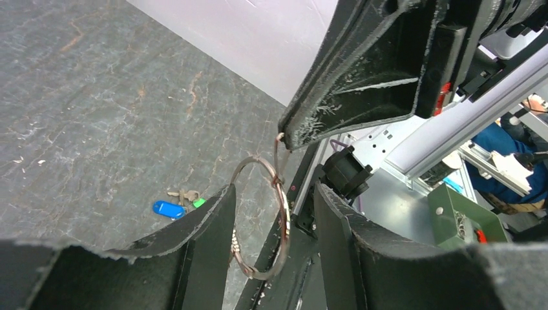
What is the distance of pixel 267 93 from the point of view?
0.79 metres

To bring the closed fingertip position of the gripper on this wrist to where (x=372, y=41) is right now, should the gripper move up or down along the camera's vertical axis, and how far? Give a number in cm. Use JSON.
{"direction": "up", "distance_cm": 7.3}

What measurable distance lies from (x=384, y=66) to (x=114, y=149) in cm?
45.9

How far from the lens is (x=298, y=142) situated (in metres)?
0.15

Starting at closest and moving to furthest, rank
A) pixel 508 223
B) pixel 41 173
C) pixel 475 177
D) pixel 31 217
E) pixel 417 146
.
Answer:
pixel 31 217, pixel 41 173, pixel 417 146, pixel 475 177, pixel 508 223

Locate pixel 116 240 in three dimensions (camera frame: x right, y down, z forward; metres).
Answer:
(-0.223, 0.117, 0.382)

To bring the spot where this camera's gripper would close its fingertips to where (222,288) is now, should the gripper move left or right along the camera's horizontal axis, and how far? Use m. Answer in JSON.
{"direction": "left", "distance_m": 0.022}

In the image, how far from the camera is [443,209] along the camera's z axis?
73.6 cm

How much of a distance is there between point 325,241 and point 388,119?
0.278 feet

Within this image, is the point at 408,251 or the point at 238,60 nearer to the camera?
the point at 408,251

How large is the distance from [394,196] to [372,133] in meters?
0.33

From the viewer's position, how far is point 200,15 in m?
0.77

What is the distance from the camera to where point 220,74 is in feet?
2.44

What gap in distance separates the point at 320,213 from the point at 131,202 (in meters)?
0.38

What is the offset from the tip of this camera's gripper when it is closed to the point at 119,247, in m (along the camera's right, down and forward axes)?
(-0.216, 0.107, 0.228)

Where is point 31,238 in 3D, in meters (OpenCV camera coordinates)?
(-0.304, 0.102, 0.340)

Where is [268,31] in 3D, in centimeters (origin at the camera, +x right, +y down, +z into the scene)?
(-2.7, -33.1, 73.9)

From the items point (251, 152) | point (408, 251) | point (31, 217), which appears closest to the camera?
point (408, 251)

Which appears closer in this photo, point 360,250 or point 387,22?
point 360,250

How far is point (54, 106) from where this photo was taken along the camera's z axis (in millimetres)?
465

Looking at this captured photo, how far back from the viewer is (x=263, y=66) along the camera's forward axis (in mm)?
798

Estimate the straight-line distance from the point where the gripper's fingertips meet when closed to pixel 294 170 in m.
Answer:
0.49

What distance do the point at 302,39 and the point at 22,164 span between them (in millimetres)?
623

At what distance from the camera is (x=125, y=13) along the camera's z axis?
72.1cm

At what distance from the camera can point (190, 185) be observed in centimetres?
49.0

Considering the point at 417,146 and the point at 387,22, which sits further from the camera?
the point at 417,146

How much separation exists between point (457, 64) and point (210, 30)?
0.77 m
